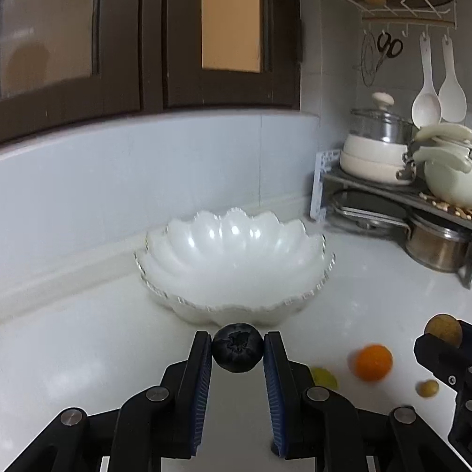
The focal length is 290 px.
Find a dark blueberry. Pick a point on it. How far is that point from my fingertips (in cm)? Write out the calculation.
Where the fingertips would meet: at (236, 341), depth ≈ 13.1 cm
Dark blueberry: at (237, 347), depth ≈ 11.6 cm
Forward = object depth − fingertip depth = 11.6 − 13.1 = -1.5 cm
Right of the fingertips ≈ 0.0 cm
Down from the fingertips ≈ -0.1 cm
Total distance = √(forward² + right² + down²) = √((-1.5)² + 0.0² + (-0.1)²) = 1.5 cm
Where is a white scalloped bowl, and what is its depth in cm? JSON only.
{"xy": [236, 267], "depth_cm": 48.7}
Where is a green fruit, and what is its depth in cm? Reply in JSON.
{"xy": [325, 377], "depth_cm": 25.2}
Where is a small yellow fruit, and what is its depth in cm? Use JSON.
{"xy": [427, 389], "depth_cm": 25.1}
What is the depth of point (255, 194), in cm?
59.9
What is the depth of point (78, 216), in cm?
39.7
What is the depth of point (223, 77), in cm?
49.6
